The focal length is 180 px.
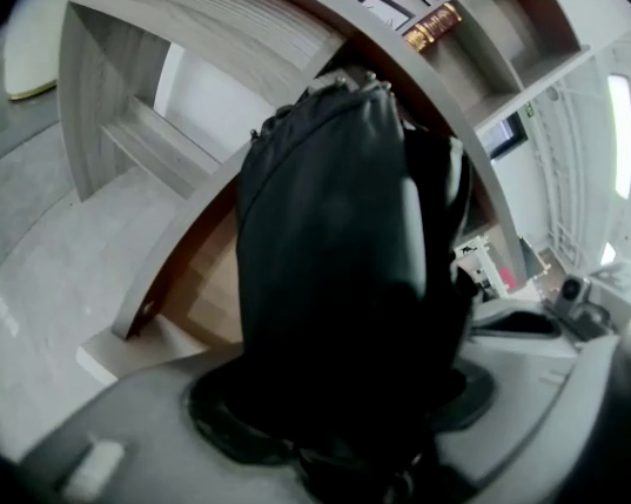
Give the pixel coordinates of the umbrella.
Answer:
(331, 255)

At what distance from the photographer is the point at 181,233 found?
0.090 metres

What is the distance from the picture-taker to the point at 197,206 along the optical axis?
9.1 centimetres

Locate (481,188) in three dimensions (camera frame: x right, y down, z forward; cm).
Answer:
(11.3, -4.4, 8.8)

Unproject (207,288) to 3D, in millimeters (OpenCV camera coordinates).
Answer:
(-90, 30, 137)

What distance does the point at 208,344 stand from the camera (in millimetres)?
137

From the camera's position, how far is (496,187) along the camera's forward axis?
0.078 meters

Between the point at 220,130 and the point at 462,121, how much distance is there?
0.589 m

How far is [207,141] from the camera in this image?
442 mm

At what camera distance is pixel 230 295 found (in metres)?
0.143

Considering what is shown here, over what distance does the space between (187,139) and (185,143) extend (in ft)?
0.051

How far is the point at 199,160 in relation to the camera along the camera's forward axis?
45.2 cm

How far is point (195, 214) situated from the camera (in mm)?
91

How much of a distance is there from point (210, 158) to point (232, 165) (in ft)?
1.612
